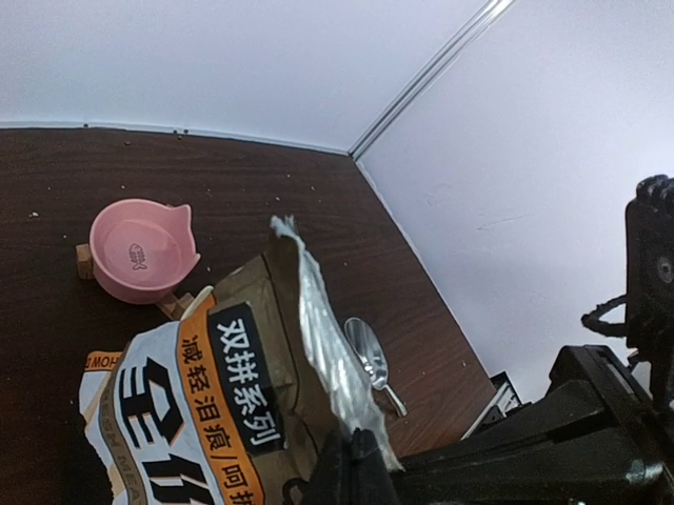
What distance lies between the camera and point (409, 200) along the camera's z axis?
89.6 cm

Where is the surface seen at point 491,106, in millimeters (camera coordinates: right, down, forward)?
(339, -363, 724)

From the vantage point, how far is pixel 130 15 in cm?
35.8

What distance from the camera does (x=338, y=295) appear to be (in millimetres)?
590

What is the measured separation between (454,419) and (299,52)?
2.440ft

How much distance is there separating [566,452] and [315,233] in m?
0.59

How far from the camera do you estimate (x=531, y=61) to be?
0.64 meters

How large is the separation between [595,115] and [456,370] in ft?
2.02

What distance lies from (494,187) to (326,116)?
1.384 ft

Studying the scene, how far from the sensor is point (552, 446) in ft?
0.29

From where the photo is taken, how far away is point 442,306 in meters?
0.78

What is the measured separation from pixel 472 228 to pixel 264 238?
1.606 feet

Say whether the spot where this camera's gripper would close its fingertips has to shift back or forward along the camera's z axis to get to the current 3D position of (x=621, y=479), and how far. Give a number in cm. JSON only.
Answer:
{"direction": "back", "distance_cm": 2.4}

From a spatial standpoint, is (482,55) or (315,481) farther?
(482,55)

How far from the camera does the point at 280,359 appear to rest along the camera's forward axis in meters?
0.11

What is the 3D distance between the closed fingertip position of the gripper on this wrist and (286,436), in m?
0.03

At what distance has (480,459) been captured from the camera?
9.4 centimetres

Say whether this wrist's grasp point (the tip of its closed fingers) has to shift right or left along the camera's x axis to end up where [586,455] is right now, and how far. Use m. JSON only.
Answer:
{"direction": "right", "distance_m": 0.072}

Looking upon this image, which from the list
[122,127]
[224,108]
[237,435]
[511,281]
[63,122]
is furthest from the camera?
[511,281]

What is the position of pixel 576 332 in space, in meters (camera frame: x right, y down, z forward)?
(0.502, 0.152, 0.650)

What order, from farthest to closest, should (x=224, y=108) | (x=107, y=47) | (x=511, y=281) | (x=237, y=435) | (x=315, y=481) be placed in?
(x=511, y=281) > (x=224, y=108) > (x=107, y=47) > (x=237, y=435) > (x=315, y=481)

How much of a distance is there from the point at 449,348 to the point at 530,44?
714mm

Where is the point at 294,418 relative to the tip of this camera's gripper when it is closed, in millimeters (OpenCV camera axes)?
(-18, -2, 14)

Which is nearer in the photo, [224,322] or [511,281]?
[224,322]

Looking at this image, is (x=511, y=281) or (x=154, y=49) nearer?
(x=154, y=49)

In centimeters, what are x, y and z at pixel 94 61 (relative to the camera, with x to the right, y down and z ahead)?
(-37.8, -30.3, 38.1)

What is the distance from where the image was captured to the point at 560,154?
0.64m
